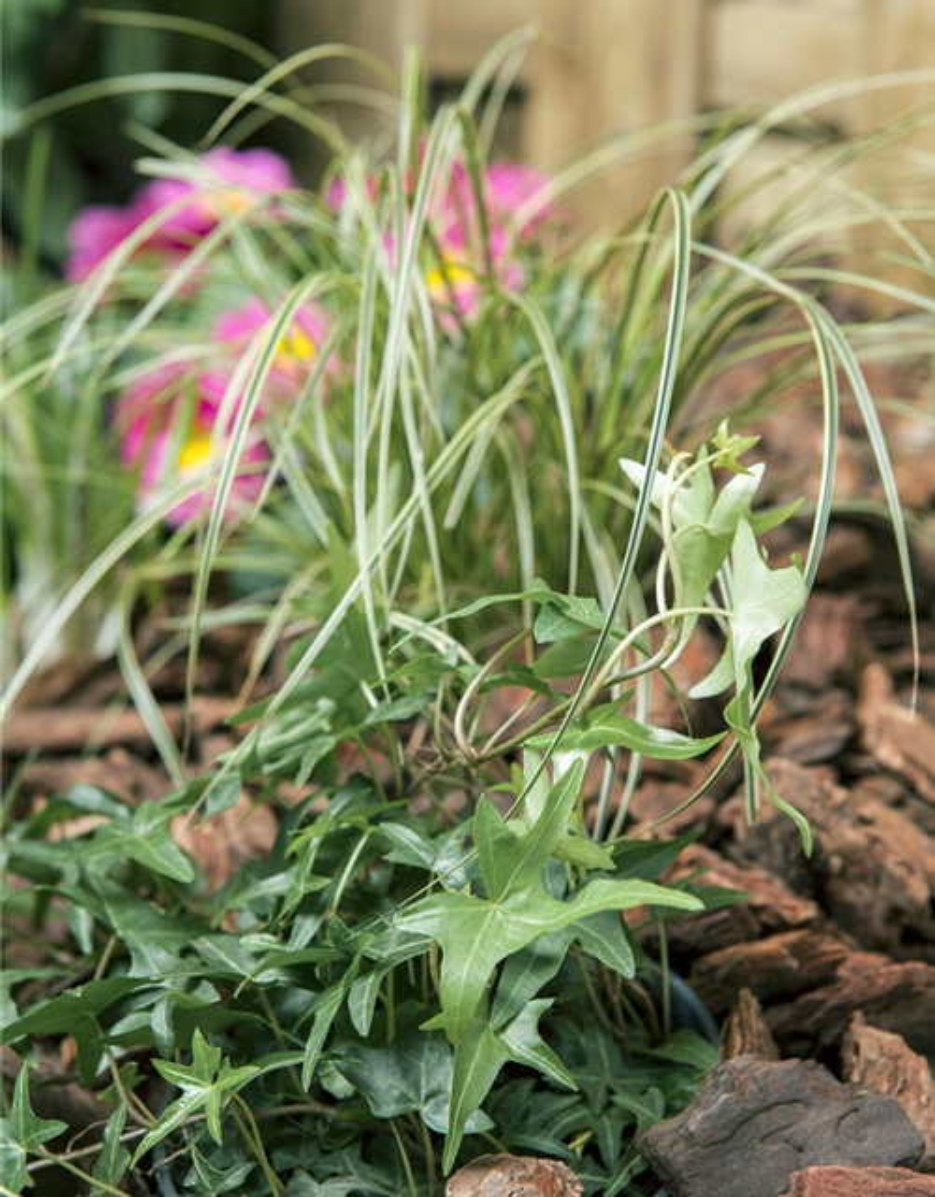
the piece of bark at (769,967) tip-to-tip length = 4.8 cm
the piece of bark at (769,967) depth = 54.2 cm
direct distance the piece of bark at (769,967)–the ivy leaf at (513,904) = 12.3 cm
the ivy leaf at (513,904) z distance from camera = 44.2 cm
